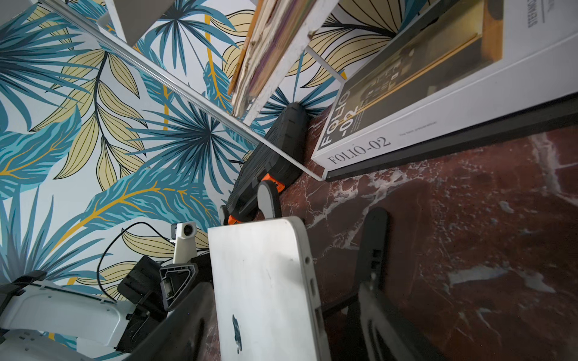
Q: Should the hand be moved left or right to match up with the laptop?
A: Left.
Q: How far is the laptop from where the picture was taken in centimeters?
A: 13.5 cm.
Q: What's the vertical misalignment between the gripper heading and the laptop, seen in the wrist cam in centimeters?
A: Down: 5.0 cm.
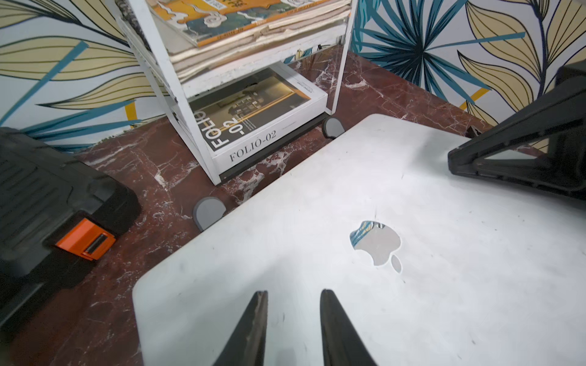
Q: Should the hand be moved left or right to match up with the small shiny apple logo?
A: Right.
Q: How far is the small shiny apple logo from where the picture was taken in centimeters?
A: 16.0 cm.
